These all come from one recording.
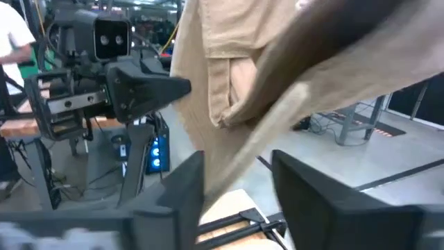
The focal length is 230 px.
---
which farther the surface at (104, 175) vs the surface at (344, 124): the surface at (344, 124)
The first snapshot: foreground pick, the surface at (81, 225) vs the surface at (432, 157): the surface at (81, 225)
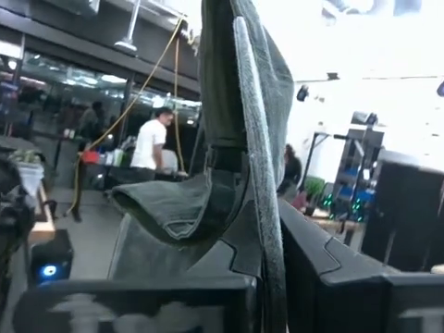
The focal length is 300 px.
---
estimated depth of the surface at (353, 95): 14.8 feet
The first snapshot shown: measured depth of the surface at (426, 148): 11.0 feet
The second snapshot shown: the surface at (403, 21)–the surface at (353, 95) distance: 7.2 feet
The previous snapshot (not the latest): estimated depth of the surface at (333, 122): 12.2 feet
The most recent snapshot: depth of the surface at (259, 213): 0.3 feet
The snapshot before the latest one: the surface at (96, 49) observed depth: 0.8 feet
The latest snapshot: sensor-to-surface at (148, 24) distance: 16.7 feet
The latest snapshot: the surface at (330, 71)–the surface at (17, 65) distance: 13.9 feet
